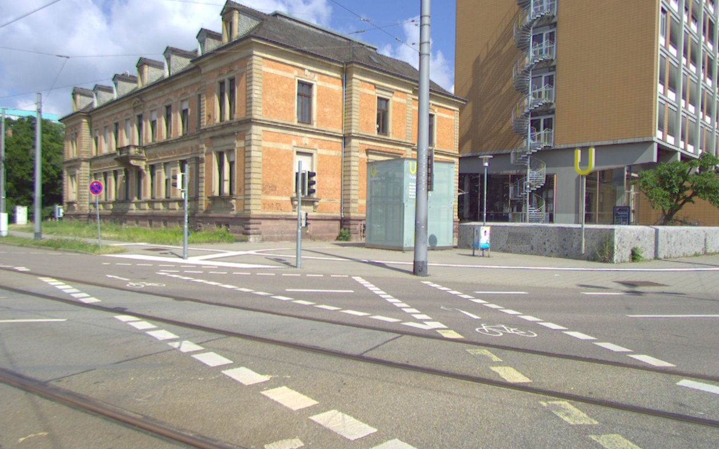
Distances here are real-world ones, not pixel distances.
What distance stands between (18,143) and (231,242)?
47568mm

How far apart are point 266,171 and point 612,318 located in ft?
74.4

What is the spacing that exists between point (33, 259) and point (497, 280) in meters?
14.5

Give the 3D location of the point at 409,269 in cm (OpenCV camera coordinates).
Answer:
(158, 138, 1656)

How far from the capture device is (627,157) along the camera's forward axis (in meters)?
41.3

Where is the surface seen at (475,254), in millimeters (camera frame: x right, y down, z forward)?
(4885, 1215, 21923)

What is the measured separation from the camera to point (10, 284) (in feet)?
33.9

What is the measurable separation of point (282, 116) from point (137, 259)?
1393 centimetres

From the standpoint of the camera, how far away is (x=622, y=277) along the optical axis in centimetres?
1599

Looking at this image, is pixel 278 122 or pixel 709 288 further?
pixel 278 122

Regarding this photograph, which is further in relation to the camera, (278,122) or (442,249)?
(278,122)

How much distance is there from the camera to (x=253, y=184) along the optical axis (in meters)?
28.2

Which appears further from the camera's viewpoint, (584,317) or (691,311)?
(691,311)

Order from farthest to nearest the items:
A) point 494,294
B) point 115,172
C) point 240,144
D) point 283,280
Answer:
point 115,172 → point 240,144 → point 283,280 → point 494,294

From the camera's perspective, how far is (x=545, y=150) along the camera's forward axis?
4744 cm

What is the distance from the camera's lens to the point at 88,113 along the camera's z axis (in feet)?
160

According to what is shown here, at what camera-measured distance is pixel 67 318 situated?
275 inches

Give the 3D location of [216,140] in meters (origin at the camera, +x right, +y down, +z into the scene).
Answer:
(-8.63, -4.89, 30.74)

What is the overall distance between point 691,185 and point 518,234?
21469mm

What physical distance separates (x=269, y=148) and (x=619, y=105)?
94.2 feet

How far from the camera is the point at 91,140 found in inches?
1925

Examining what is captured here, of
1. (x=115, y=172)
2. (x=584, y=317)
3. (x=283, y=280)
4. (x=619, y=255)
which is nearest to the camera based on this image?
(x=584, y=317)

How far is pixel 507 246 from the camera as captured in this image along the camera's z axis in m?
24.4
